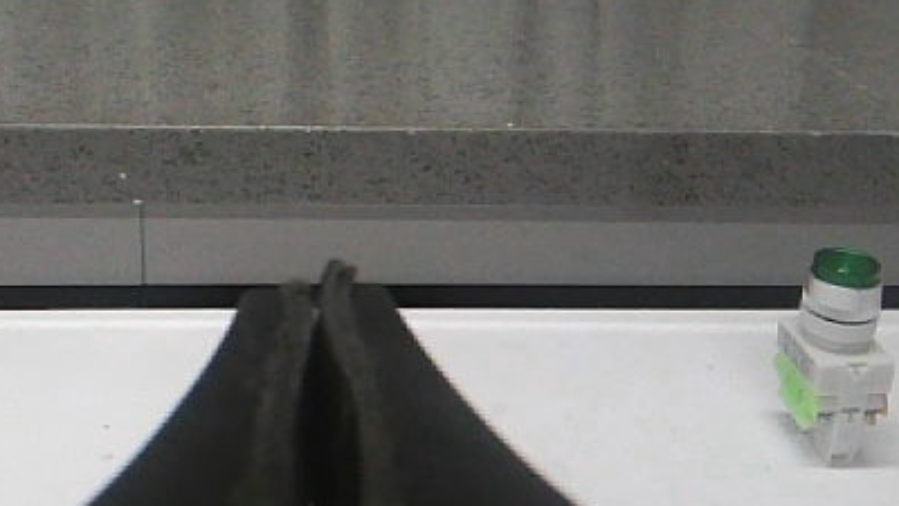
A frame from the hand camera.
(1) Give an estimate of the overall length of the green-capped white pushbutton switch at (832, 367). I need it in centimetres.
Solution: 8.2 cm
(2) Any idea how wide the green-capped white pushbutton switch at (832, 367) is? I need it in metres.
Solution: 0.040 m
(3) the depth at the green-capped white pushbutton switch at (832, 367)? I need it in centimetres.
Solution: 41.6 cm
